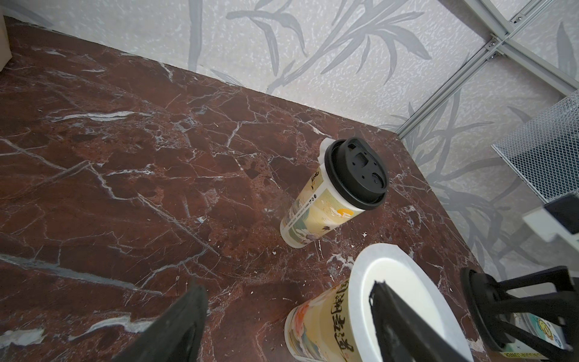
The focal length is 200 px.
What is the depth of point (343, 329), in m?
0.17
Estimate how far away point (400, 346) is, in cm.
7.6
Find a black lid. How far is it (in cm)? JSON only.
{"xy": [354, 166], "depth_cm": 22.6}
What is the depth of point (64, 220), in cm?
23.9
